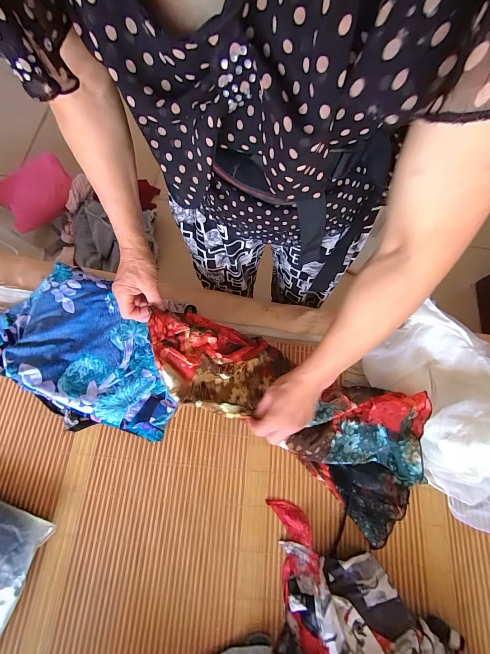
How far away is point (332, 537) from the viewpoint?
0.473 metres

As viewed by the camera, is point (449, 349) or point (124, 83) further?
point (449, 349)

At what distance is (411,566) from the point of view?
18.28 inches

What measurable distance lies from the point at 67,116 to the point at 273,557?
66.5 centimetres

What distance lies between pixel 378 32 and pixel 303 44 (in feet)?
0.121

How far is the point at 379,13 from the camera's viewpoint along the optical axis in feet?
0.352

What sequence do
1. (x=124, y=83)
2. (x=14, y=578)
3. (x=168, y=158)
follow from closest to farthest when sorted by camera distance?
(x=124, y=83) < (x=168, y=158) < (x=14, y=578)

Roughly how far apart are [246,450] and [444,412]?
1.079 ft

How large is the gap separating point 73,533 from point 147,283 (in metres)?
0.416

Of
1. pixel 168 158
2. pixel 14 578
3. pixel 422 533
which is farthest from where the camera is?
pixel 422 533

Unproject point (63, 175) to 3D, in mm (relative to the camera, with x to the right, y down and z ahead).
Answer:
(-666, -557, 1035)

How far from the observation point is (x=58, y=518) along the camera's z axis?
454 millimetres

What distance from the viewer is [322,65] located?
123 mm

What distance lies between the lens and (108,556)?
44.7 centimetres

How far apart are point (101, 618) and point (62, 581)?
0.263ft

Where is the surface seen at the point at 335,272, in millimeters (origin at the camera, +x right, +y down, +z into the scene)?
(158, -96, 494)

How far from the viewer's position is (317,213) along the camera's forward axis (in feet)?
1.046

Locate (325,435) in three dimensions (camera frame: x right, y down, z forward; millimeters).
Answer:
(136, 183, 477)

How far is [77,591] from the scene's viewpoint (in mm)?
432

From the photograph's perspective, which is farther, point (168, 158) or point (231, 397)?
point (231, 397)

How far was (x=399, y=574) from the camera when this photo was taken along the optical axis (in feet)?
1.507

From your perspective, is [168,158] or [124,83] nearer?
[124,83]

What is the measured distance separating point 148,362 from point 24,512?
29.3 centimetres
